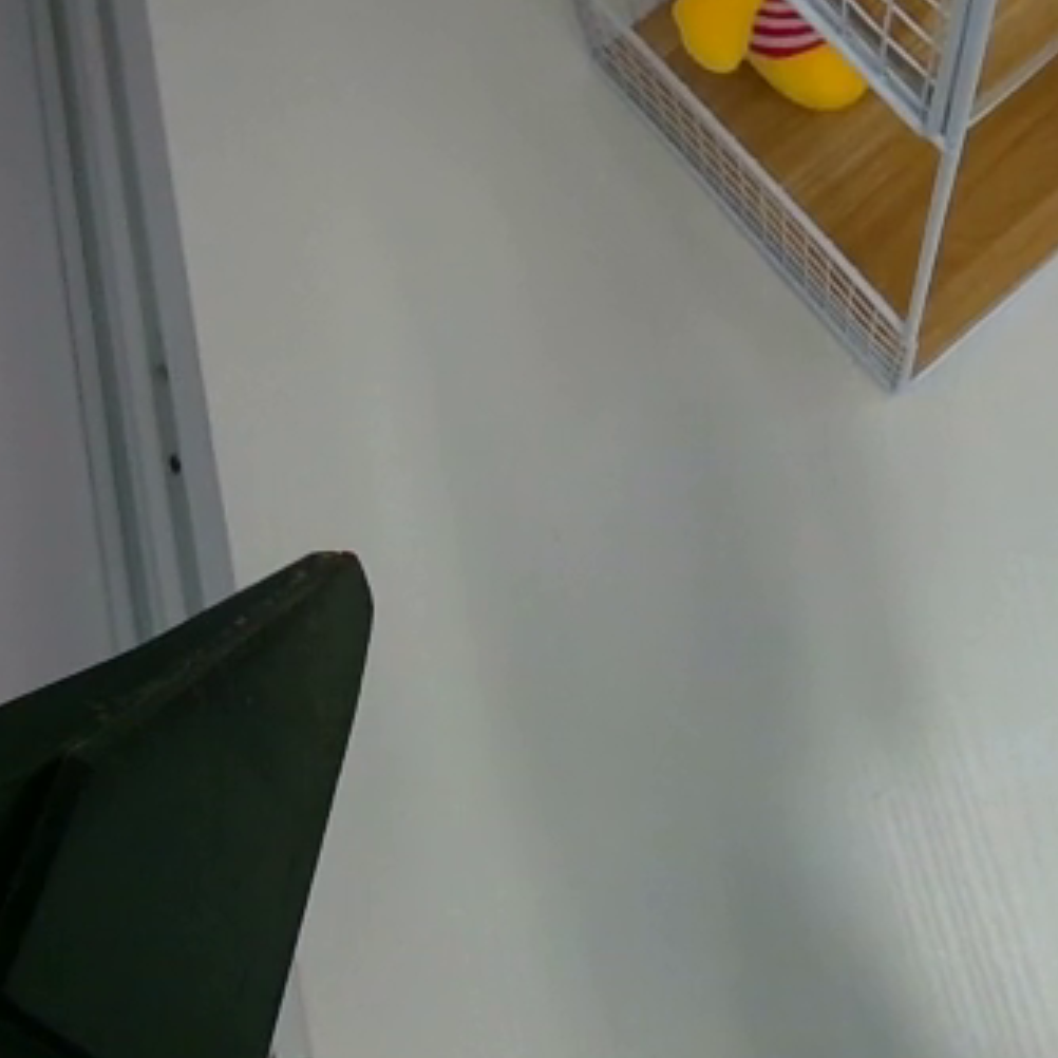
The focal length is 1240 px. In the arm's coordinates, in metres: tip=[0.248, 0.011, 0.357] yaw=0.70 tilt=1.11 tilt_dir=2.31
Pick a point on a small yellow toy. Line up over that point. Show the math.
Small yellow toy: pixel (736, 23)
Where the gripper would land: (813, 682)
Error right in the image ≈ -0.019 m
Error up in the image ≈ 0.225 m
Image right, in the arm's axes = (cos(yaw), sin(yaw)) = (cos(0.70), sin(0.70)) = (0.765, 0.644)
Image up, in the arm's axes = (-sin(yaw), cos(yaw)) = (-0.644, 0.765)
Move = error right * image right + error up * image up = -0.019 * (0.765, 0.644) + 0.225 * (-0.644, 0.765) = (-0.159, 0.160) m
Goal = tip + move = (0.248, 0.011) + (-0.159, 0.160) = (0.089, 0.171) m
Length of the move = sqrt((-0.159)^2 + 0.160^2) = 0.226 m
Already lined up (within 0.02 m)? 0.226 >= 0.02, so no
